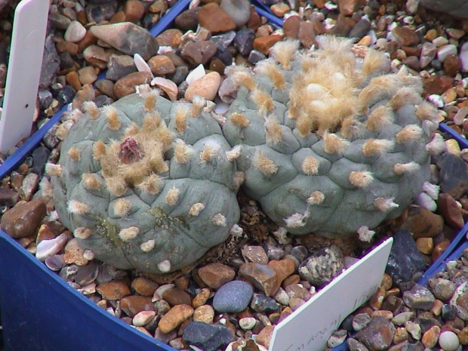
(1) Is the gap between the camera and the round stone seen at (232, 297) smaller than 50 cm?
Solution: yep
